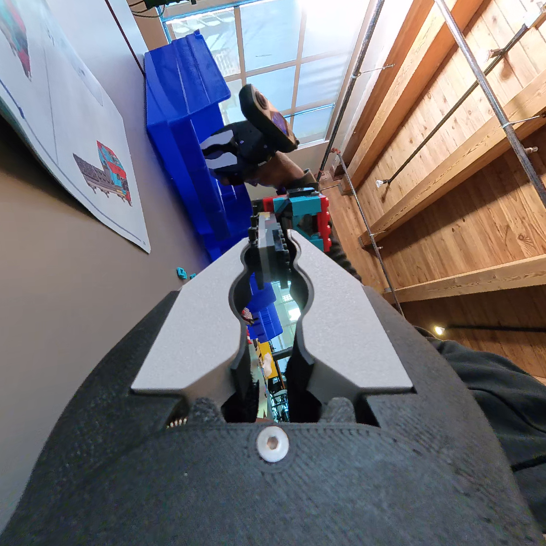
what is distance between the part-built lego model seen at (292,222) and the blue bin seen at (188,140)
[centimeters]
22.2 cm.
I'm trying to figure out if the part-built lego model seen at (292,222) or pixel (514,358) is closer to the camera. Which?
The part-built lego model seen at (292,222).
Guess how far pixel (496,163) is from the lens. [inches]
100.8 in.
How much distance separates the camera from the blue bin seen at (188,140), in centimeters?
30.2 cm.
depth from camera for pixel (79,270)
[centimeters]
11.3 cm.
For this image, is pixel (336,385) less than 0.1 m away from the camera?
Yes.
